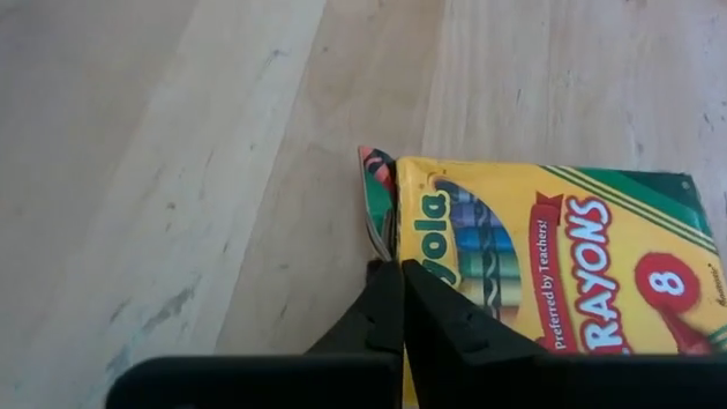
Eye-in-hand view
How far does the camera sit from point (619, 60)? Answer in mm. approx. 122 mm
does the camera sit more than 77 mm from point (597, 203)
Answer yes or no. yes
Estimate the depth separation of point (437, 87) relative to point (124, 334). Answer in mm. approx. 24 mm
Please tell me the depth of point (566, 265) as seen from the camera. Answer in mm. approx. 95 mm
Could you tell me how far apart point (566, 265) and point (522, 213) really are? Answer in mm. approx. 17 mm
